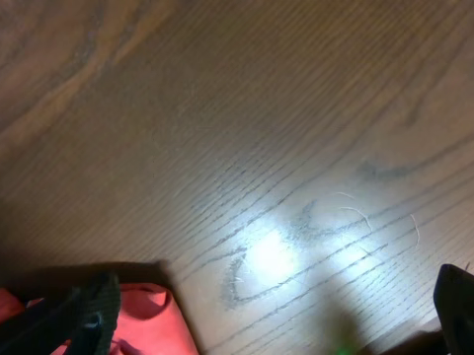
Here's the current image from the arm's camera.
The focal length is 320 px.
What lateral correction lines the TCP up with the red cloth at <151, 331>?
left 106 millimetres
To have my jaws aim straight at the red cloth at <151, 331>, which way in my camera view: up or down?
down
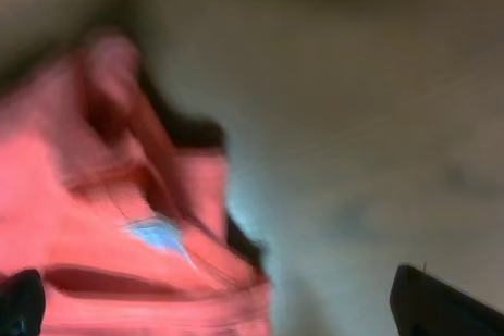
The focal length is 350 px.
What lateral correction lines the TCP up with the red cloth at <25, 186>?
left 100 millimetres
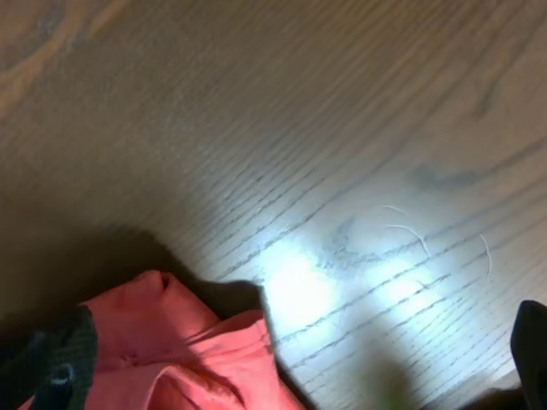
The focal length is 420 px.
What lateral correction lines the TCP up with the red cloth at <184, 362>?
left 74 millimetres
